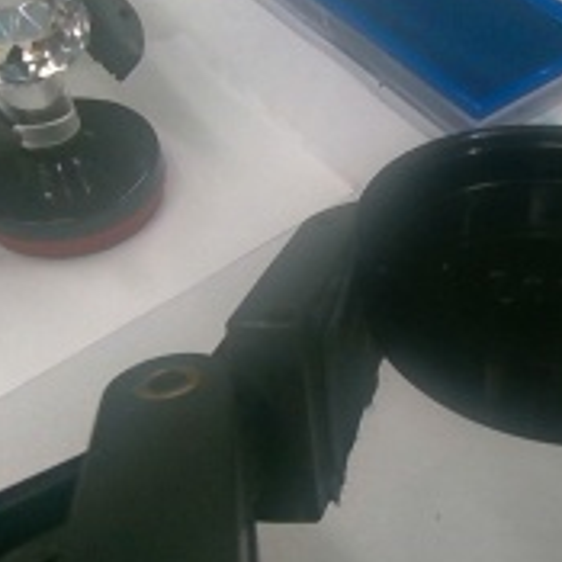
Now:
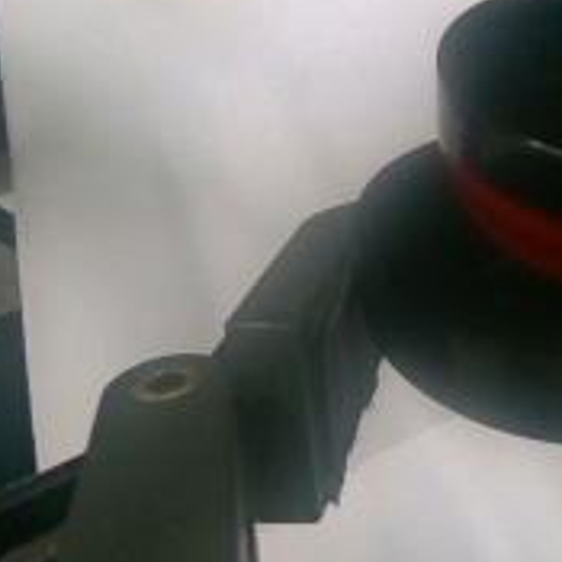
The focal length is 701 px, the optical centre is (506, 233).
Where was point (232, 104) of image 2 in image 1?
out of view
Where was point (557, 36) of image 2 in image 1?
moved
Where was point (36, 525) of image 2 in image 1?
on the gripper
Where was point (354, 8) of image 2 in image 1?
out of view
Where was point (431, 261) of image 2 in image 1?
on the gripper
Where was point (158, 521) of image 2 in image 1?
on the gripper
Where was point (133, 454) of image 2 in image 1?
on the gripper
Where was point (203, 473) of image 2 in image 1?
on the gripper
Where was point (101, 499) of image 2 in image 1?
on the gripper
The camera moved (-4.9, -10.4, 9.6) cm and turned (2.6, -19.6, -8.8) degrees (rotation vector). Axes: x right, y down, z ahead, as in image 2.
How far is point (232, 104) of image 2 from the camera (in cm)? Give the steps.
Same point in image 1: out of view, so can't triangulate
Estimated depth ≈ 26.7 cm
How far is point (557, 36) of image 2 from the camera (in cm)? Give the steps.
Same point in image 1: it moved, so can't triangulate
Estimated depth ≈ 7.8 cm
